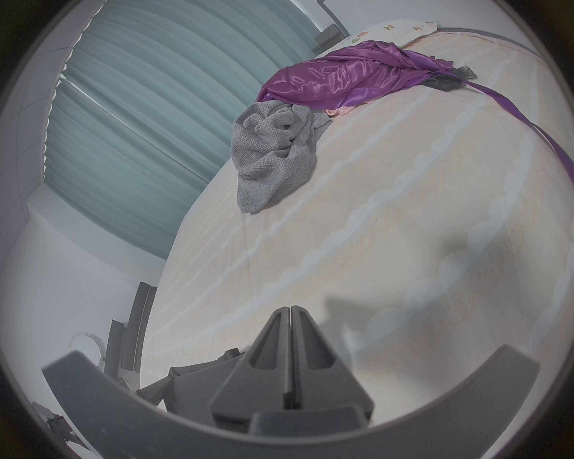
### Under 0.6 m from the camera, the spot at <199, 316>? (Y/N)
Y

### At what distance from the camera does the spot at <279, 169> appear? Report lengths in metres.
0.190 m

### From the camera's point of view, how much farther is the spot at <194, 124> than the spot at <358, 322>? Report lengths in metres.
0.956 m

